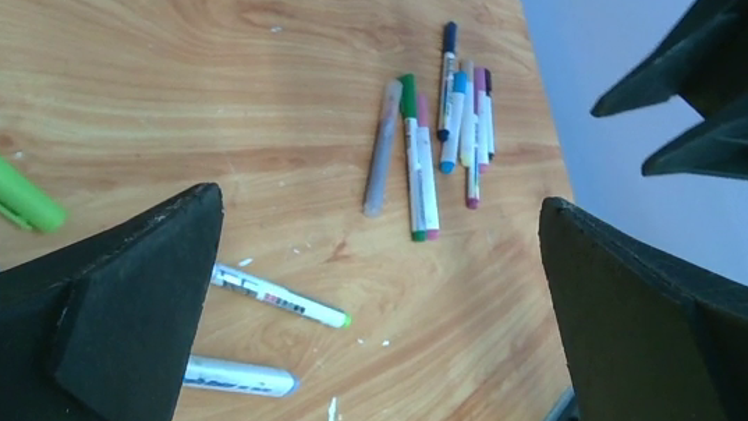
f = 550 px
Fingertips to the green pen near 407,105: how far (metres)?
Around 0.304 metres to the green pen near 407,105.

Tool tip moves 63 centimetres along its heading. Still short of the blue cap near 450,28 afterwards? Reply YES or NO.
NO.

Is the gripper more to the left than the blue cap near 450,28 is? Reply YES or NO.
YES.

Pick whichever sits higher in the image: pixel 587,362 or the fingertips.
In the image, the fingertips appear higher than pixel 587,362.

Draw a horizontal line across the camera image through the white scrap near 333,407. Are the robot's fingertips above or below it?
In the camera image, the robot's fingertips are above the white scrap near 333,407.

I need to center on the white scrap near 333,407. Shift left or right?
It's left for the white scrap near 333,407.

